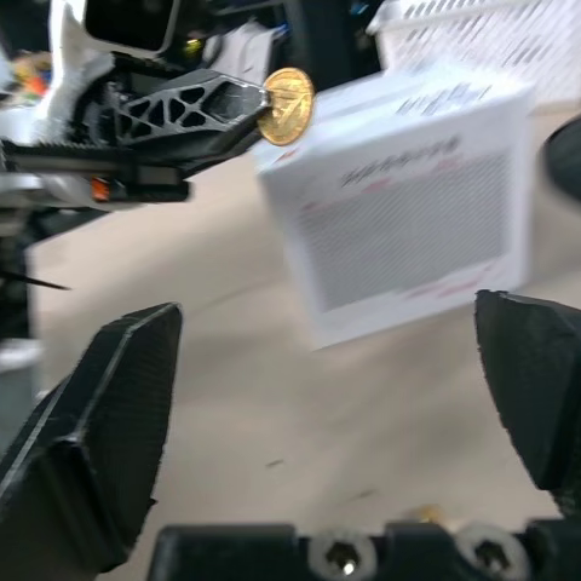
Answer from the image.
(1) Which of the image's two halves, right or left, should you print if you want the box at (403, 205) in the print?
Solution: right
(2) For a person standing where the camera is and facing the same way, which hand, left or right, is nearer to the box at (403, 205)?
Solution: right
